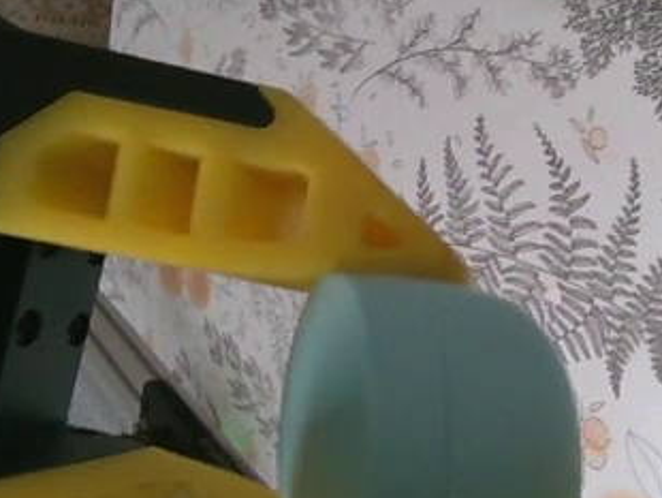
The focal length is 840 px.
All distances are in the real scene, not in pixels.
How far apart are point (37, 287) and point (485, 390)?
91 mm

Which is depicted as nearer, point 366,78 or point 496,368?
point 496,368

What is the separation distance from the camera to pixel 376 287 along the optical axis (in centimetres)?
9.8

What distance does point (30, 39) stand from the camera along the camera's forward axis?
4.34 inches

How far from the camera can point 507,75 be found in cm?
30.1

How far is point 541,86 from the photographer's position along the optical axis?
0.943 ft

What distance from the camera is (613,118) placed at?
26.3cm

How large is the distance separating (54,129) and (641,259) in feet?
0.662

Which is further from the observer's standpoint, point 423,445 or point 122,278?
point 122,278

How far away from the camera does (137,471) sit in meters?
0.127

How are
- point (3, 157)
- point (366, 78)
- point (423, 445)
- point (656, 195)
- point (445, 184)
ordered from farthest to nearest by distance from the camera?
point (366, 78) → point (445, 184) → point (656, 195) → point (3, 157) → point (423, 445)

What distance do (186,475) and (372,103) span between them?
26.3cm

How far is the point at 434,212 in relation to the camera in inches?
13.37

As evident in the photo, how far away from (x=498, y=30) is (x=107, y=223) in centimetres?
22.7

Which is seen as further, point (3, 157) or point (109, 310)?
point (109, 310)

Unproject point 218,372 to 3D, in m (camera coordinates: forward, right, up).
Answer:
(0.508, -0.064, -0.072)

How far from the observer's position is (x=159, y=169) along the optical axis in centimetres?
11.0

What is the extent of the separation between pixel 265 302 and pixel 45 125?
0.352m

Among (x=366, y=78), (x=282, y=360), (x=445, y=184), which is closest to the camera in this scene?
(x=445, y=184)

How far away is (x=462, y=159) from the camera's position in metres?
0.324

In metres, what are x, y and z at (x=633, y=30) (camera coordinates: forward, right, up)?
(0.254, 0.096, 0.070)

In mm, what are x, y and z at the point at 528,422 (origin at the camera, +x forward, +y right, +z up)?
(91, 22, -19)
